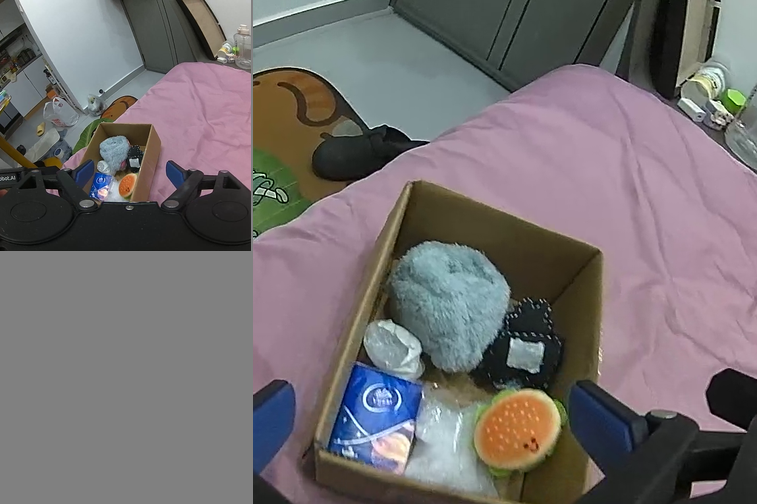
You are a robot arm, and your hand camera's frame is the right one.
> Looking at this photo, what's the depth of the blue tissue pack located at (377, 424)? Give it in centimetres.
Its depth is about 29.6 centimetres.
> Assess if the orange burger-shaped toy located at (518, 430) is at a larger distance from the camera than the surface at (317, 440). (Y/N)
Y
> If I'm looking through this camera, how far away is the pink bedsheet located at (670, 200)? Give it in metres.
It's roughly 0.592 metres from the lens.
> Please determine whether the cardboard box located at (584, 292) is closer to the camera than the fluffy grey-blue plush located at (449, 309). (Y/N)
N
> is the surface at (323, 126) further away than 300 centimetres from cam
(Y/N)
N
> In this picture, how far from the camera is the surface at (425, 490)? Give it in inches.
9.0 inches from the camera.
